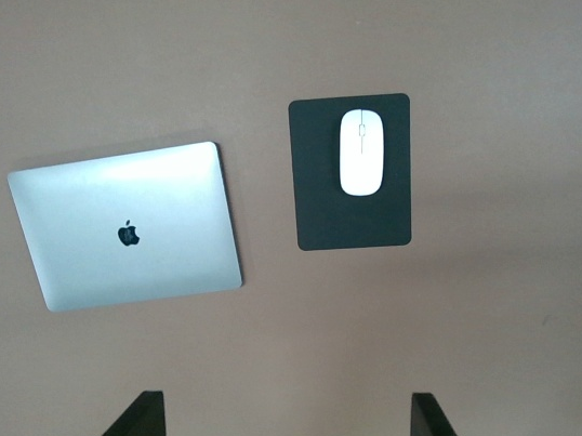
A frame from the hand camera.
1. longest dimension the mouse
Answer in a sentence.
A ruler laid along the mouse would read about 112 mm.
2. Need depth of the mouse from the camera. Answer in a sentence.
The range from the camera to the mouse is 553 mm.
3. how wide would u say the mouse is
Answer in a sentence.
For the mouse, the width is 58 mm.
